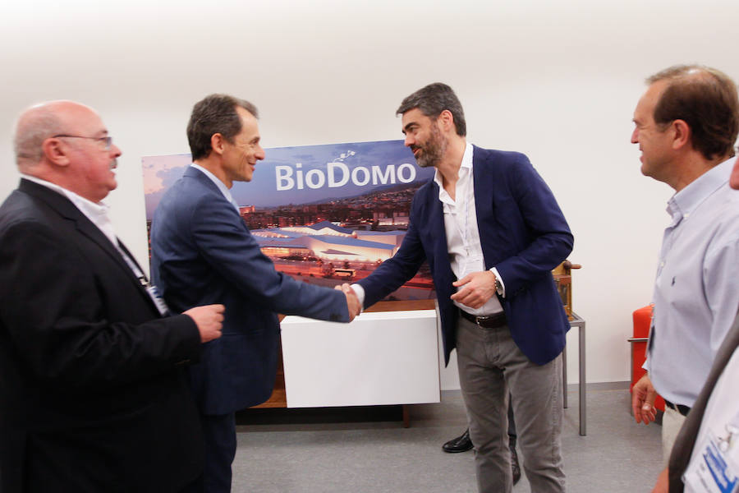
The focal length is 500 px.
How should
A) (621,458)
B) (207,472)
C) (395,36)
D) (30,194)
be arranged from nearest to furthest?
(30,194) < (207,472) < (621,458) < (395,36)

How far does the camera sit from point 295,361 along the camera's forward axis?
3.36 metres

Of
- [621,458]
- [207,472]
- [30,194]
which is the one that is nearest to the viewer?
[30,194]

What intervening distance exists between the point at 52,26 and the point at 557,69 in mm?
3848

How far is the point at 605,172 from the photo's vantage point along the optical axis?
3830mm

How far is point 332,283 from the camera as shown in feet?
13.0

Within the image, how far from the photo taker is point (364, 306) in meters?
2.38

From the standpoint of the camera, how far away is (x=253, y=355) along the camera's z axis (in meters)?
1.76

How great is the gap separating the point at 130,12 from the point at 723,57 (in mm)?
4420

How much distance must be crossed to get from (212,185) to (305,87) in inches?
92.5

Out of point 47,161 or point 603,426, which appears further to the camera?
point 603,426

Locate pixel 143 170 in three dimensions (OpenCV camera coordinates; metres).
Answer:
(-1.76, -0.59, 3.92)

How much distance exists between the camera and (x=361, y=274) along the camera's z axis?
12.9ft

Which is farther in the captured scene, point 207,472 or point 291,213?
point 291,213

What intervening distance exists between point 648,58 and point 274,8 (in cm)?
279

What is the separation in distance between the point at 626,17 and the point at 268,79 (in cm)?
268

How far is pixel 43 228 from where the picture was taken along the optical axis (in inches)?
47.8

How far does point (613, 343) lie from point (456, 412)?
1367mm

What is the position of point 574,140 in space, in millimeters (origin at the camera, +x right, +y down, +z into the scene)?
(1551, -805, 3816)

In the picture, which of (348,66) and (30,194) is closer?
(30,194)

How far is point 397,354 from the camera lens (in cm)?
330

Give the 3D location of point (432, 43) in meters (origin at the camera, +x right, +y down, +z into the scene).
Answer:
(0.47, -1.52, 3.76)

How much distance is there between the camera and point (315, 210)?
391cm
